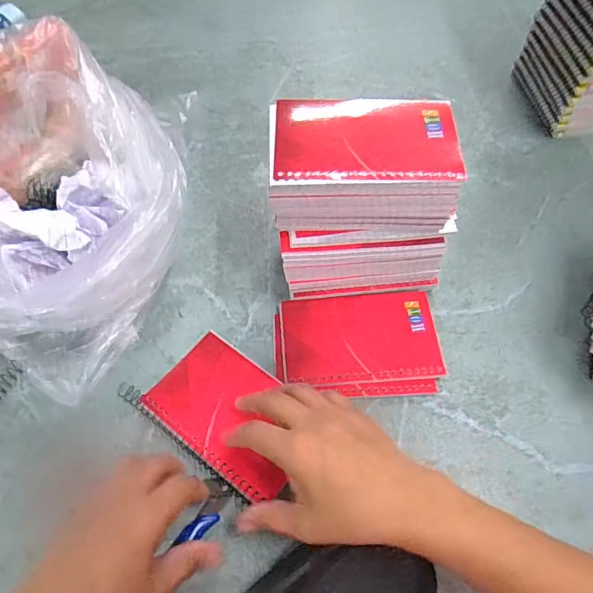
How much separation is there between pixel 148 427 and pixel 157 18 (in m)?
0.588

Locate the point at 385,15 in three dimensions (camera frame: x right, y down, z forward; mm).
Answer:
(129, -405, 694)

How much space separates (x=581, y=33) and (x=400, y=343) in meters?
0.380

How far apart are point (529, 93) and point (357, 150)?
1.222 ft

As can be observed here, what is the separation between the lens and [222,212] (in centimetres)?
50.0

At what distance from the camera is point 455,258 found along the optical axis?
464 mm

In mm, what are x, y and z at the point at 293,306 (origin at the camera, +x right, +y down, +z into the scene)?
(-3, 9, 425)

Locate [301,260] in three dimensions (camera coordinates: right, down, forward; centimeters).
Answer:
(0.4, -2.9, 38.9)

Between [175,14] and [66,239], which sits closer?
[66,239]

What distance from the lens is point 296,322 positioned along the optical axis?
1.368 feet

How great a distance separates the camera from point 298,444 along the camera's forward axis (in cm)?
29.1

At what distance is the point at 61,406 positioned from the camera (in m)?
0.388

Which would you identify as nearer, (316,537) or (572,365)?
(316,537)

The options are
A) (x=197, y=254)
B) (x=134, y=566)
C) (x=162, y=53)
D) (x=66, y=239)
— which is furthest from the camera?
(x=162, y=53)

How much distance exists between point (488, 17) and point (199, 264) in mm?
558

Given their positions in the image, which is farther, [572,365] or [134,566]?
[572,365]

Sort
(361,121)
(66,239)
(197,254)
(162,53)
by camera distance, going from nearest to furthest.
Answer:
(361,121), (66,239), (197,254), (162,53)

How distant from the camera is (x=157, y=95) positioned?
589 millimetres

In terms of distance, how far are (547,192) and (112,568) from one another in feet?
1.686

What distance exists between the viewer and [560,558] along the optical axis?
10.64 inches

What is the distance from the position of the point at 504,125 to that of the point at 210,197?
354 millimetres

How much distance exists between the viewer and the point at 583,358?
1.327 feet

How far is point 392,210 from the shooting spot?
0.351m
